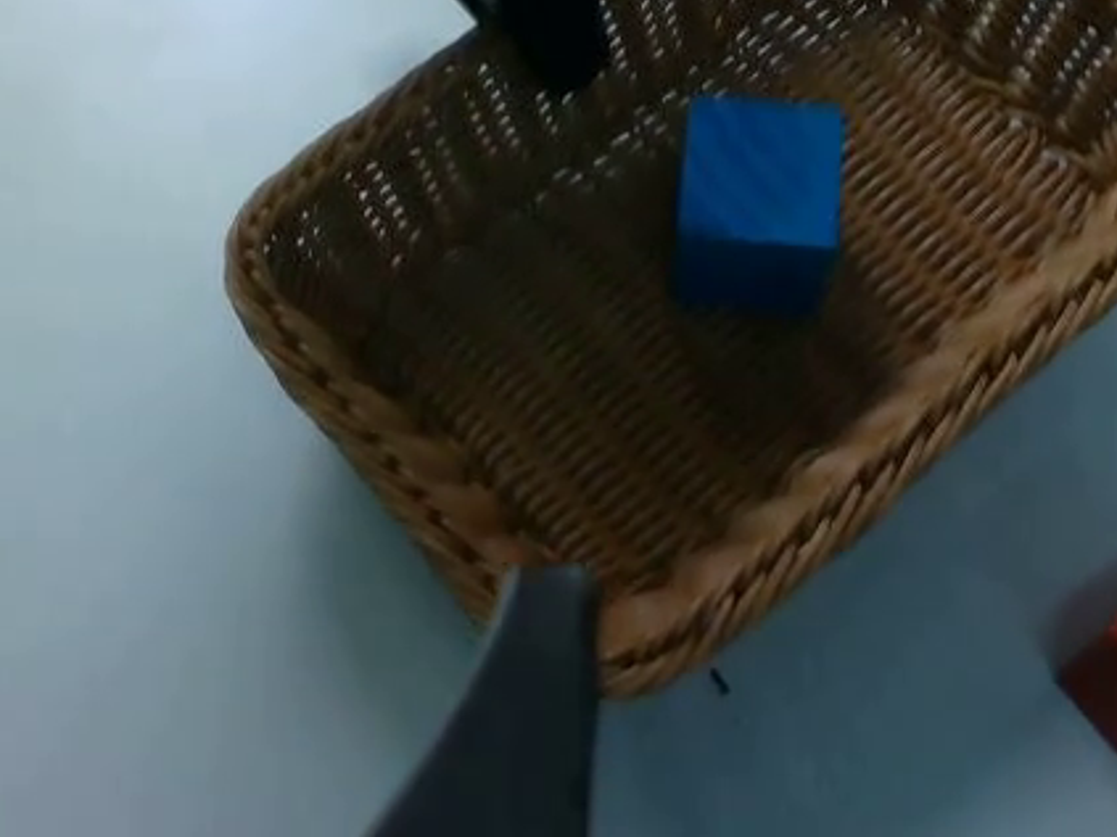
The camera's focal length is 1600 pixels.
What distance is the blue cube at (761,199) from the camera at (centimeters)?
50.3 cm, roughly.
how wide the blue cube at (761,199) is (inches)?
I'd estimate 2.0 in.
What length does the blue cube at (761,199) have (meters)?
I'd put the blue cube at (761,199) at 0.071 m.
